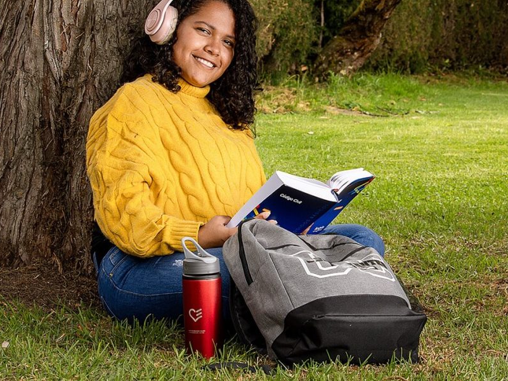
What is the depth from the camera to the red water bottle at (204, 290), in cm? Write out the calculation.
Edges: (201, 247), (201, 356)
Real span parallel to the image plane ≈ 34.4 cm
Span in pixels = 356 - 247 = 109 px
Focal length ≈ 820 px
Distance = focal length · real span / span in pixels = 820 · 34.4 / 109 = 258.8 cm
